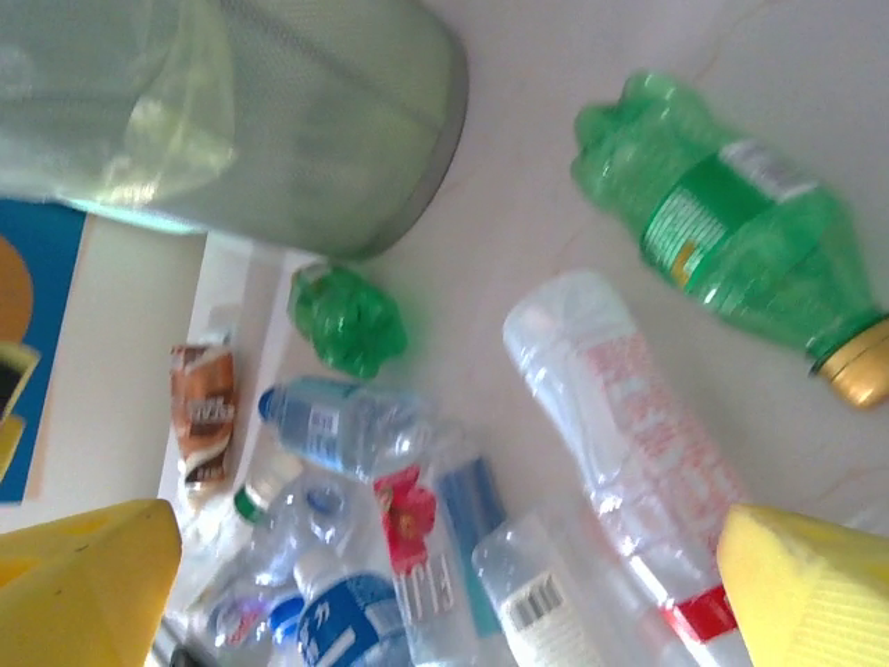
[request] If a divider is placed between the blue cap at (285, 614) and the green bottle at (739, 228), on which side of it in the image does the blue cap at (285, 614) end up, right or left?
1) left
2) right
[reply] 1
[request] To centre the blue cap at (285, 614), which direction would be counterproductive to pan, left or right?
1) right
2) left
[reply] 1
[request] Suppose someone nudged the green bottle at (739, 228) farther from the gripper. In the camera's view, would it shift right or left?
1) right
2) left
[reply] 1
